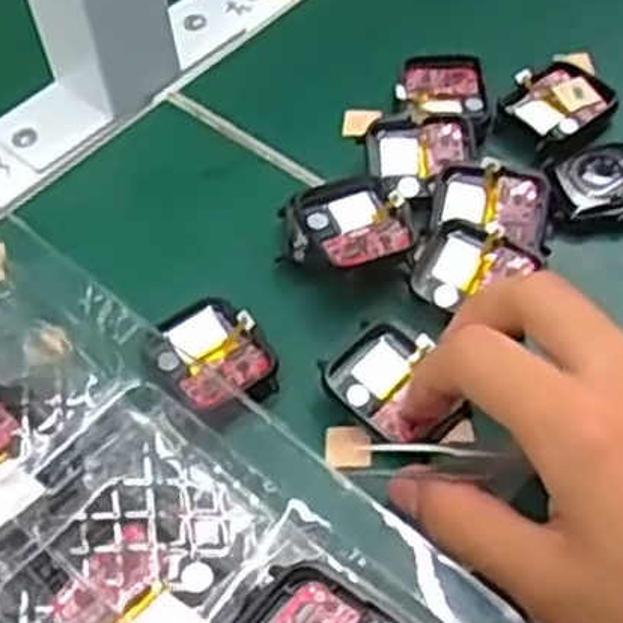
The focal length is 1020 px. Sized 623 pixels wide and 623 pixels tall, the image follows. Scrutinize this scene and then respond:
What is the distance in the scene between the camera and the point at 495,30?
487mm

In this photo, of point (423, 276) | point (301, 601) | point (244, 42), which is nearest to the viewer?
point (301, 601)

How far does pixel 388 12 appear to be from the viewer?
0.494m

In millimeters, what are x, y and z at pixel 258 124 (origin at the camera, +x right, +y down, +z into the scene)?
(-23, -80, 446)

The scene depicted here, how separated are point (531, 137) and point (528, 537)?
191 millimetres

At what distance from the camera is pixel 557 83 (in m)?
0.431

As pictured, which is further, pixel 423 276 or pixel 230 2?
pixel 230 2

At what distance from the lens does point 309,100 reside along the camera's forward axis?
0.458 meters

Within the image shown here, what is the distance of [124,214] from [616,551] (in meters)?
0.244

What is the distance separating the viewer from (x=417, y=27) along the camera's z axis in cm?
49.1

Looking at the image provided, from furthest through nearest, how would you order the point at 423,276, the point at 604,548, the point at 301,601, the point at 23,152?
1. the point at 23,152
2. the point at 423,276
3. the point at 604,548
4. the point at 301,601

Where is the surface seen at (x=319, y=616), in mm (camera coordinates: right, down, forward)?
(2, 66, 217)

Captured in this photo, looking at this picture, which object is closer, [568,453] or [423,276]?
[568,453]

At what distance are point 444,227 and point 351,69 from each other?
0.422ft

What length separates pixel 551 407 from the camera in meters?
0.276

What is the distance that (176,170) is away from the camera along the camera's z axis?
42.9 centimetres

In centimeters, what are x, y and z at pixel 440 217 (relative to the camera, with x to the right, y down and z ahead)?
(4.8, -3.5, 38.5)

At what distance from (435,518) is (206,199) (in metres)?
0.174

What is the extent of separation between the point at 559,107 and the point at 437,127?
0.055 metres

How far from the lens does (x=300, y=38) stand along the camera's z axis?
48.2 cm

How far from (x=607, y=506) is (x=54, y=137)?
0.923 feet

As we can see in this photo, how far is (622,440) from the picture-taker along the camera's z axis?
0.267 m

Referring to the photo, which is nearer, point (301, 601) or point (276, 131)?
point (301, 601)
